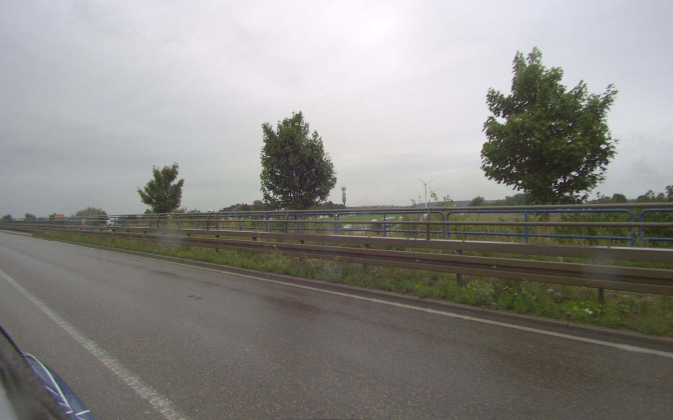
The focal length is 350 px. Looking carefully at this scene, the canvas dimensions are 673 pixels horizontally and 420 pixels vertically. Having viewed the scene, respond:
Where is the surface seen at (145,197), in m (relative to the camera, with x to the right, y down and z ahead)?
(-17.08, -0.99, 32.17)

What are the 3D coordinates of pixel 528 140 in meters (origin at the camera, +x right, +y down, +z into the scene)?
(5.89, -1.98, 10.46)

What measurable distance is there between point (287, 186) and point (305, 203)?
57.2 inches

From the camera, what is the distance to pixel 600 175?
34.1 feet

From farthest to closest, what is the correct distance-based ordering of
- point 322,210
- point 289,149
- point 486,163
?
point 289,149 → point 486,163 → point 322,210

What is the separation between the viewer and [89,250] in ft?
51.4

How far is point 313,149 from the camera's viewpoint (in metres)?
19.3

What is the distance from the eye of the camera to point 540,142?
32.4ft

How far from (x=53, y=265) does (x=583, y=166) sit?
16.2m

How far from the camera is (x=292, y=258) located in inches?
339

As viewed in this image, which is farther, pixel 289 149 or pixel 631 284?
pixel 289 149

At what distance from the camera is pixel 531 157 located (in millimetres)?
11209

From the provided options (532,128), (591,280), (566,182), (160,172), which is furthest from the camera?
(160,172)

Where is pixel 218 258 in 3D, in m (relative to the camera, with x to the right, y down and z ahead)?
(-3.24, 1.38, 10.05)

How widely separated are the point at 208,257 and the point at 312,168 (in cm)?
939

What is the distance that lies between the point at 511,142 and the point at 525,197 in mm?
2391

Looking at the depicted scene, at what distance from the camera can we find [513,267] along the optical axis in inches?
208

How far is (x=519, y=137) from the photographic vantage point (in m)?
10.2

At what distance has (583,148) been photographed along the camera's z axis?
9450mm

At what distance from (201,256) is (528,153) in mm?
10524

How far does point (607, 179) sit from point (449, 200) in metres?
4.70

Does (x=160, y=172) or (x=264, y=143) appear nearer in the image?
(x=264, y=143)

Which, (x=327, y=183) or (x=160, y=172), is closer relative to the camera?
(x=327, y=183)
